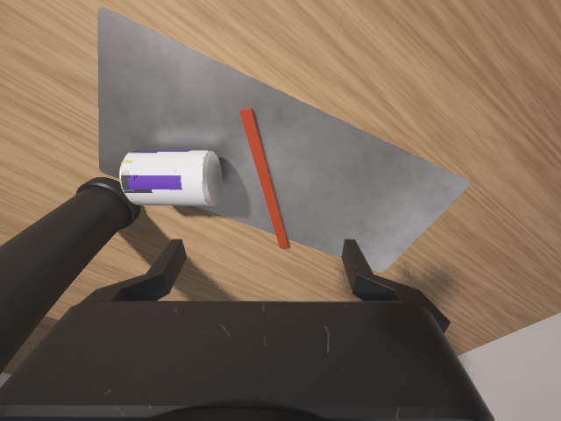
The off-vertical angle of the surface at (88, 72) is 90°.
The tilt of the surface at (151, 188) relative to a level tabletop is 7°.
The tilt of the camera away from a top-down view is 34°.
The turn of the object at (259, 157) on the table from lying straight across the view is 77°.
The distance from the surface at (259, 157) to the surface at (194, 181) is 9.7 centimeters.
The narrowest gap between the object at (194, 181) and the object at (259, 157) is 4.7 centimeters.
